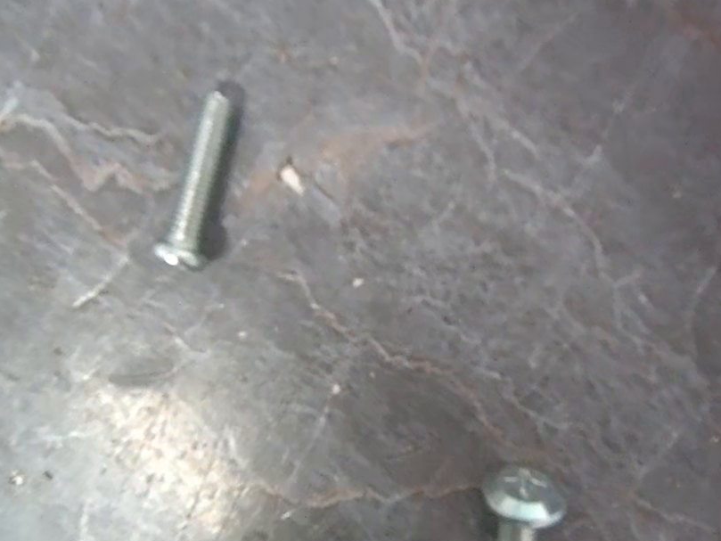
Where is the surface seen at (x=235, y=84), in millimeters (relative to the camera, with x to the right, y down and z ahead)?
(-17, -23, 86)

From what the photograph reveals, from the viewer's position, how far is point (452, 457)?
0.089 m

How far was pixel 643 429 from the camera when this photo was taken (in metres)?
0.087

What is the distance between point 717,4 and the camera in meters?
0.082

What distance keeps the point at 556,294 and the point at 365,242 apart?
0.093 feet

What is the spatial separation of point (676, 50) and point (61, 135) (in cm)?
8.5

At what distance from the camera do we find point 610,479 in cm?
8.8

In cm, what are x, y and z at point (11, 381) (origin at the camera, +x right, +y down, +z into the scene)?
(-5.3, 1.6, 9.1)

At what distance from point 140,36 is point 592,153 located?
6.3 cm

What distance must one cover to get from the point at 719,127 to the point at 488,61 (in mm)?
32

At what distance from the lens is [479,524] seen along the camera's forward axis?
89mm

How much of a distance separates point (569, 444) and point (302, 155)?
5.5cm

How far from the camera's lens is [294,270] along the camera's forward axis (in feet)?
0.287

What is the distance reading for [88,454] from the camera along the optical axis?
0.299 ft

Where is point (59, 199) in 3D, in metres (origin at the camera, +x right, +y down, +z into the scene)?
(-0.043, -0.009, 0.088)

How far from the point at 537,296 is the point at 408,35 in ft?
0.124

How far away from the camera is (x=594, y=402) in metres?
0.087

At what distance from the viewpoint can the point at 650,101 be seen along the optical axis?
0.083 m
